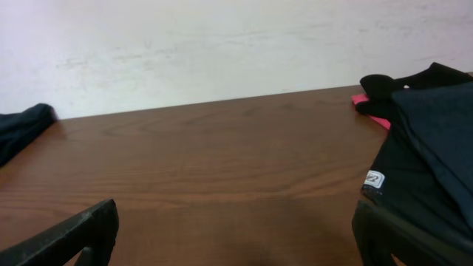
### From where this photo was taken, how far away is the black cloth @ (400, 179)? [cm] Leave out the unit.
30.3

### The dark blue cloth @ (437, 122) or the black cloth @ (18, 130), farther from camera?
black cloth

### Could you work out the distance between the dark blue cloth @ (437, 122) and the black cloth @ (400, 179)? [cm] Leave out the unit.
13.0

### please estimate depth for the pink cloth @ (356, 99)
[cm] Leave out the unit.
50.3

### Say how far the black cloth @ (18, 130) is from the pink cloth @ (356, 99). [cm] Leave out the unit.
75.7

